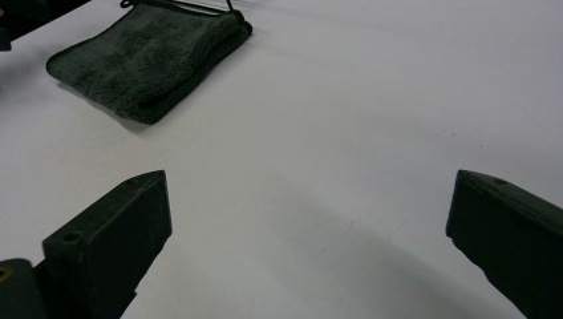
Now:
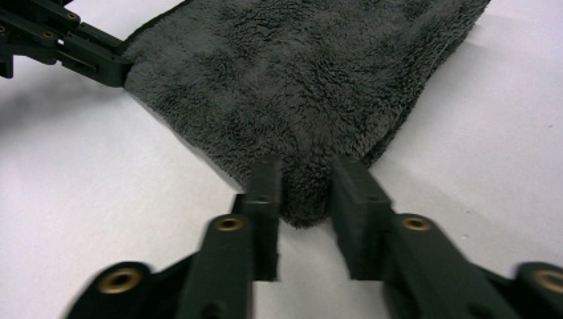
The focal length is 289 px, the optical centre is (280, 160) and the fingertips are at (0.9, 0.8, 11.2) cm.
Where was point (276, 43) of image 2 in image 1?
[145, 45]
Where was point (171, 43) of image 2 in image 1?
[90, 52]
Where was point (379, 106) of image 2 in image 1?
[178, 66]
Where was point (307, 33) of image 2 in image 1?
[160, 39]
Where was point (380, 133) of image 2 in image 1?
[178, 77]
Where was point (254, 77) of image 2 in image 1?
[130, 62]
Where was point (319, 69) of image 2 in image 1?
[158, 53]
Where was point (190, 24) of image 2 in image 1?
[104, 41]
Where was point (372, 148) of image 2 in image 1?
[176, 85]
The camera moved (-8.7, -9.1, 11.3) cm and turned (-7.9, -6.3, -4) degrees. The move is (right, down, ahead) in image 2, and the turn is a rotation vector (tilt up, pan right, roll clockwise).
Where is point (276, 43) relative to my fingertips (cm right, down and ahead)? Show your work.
In image 1: (145, 45)
Lens distortion: small
With the camera's turn undone = (145, 45) rotated by (7.9, 6.3, 4) degrees = (184, -6)
Parallax in x = 184 − 276 = -92 px
Pixels from centre = 184 − 280 = -96 px
Depth = (focal length × move right − pixels from centre × move ahead) / parallax = (289 × (-8.7) − (-96) × 11.3) / (-92) = (-2514.3 − (-1084.8)) / (-92) = -1429.5 / (-92) = 15.5 cm
Right of the camera = (x − centre x) × depth / focal length = (276 − 280) × 15.5 / 289 = -0.2 cm
Down from the camera = (y − centre y) × depth / focal length = (43 − 160) × 15.5 / 289 = -6.3 cm
Offset = (right, down, depth) − fingertips = (-0.2, -6.3, 15.5) − (0.9, 0.8, 11.2) = (-1.1, -7.1, 4.3) cm
Would the fingertips close on that exact spot? no
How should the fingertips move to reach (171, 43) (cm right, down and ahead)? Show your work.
In image 1: (90, 52)
Lens distortion: small
With the camera's turn undone = (90, 52) rotated by (7.9, 6.3, 4) degrees = (131, 0)
Parallax in y = 0 − 43 = -43 px
Pixels from centre = 0 − 160 = -160 px
Depth = (focal length × move down − pixels from centre × move ahead) / parallax = (289 × (-9.1) − (-160) × 11.3) / (-43) = (-2629.9 − (-1808)) / (-43) = -821.9 / (-43) = 19.1 cm
Right of the camera = (x − centre x) × depth / focal length = (171 − 280) × 19.1 / 289 = -7.2 cm
Down from the camera = (y − centre y) × depth / focal length = (43 − 160) × 19.1 / 289 = -7.7 cm
Offset = (right, down, depth) − fingertips = (-7.2, -7.7, 19.1) − (0.9, 0.8, 11.2) = (-8.1, -8.5, 7.9) cm
Would the fingertips close on that exact spot? no
